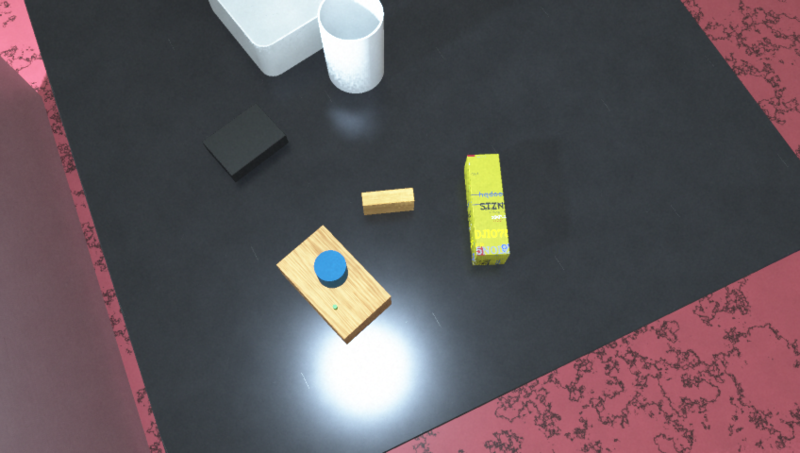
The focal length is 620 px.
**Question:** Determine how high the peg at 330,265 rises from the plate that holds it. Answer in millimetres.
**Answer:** 37

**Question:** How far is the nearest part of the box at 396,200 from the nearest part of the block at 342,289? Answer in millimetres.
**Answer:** 62

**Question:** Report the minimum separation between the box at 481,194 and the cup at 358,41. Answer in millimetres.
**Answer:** 198

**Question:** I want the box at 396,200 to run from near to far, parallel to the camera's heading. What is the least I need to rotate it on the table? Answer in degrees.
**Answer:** 83

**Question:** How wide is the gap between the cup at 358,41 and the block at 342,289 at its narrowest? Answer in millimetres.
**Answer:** 241

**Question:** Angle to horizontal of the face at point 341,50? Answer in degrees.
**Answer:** 90

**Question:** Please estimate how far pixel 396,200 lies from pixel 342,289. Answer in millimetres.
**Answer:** 150

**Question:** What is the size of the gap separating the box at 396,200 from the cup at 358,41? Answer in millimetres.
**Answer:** 186

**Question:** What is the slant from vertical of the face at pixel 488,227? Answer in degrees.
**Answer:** 90

